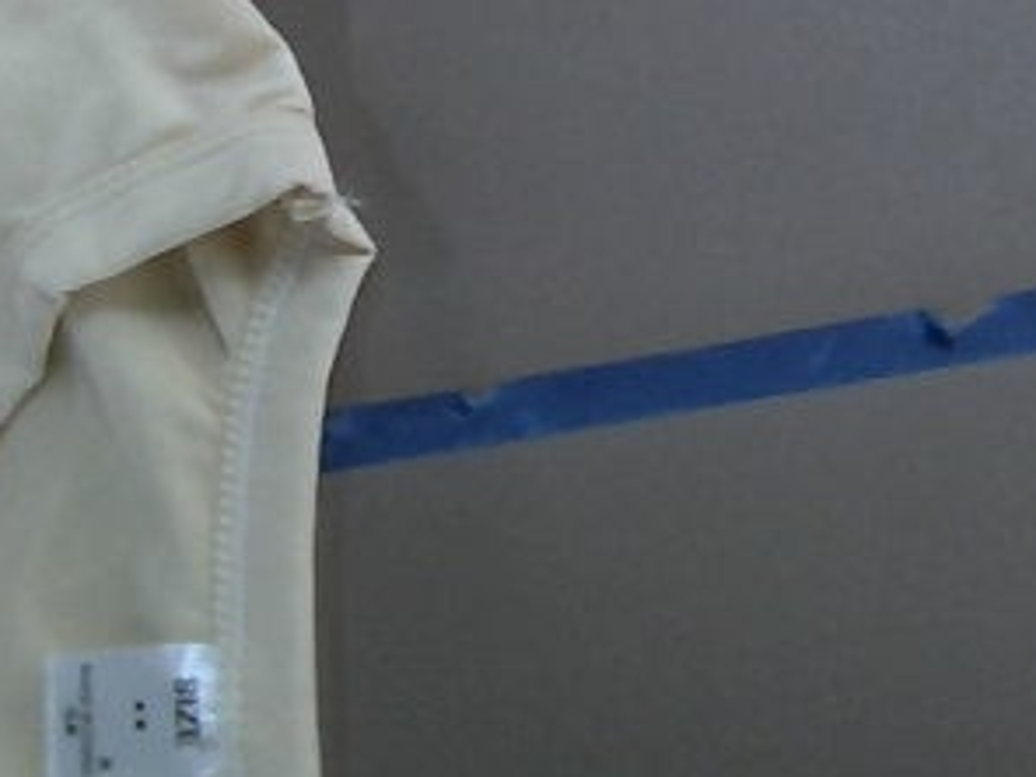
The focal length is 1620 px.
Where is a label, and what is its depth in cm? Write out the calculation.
Location: (131, 708)
Opposite edges: (46, 725), (214, 713)
Apparent span = √((214 − 46)² + (725 − 713)²) = 168 px
Actual span ≈ 2.6 cm
Distance = focal length × actual span ÷ apparent span = 1620 × 2.6 ÷ 168 = 25.1 cm
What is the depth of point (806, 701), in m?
0.23
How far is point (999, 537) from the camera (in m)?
0.24
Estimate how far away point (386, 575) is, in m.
0.25
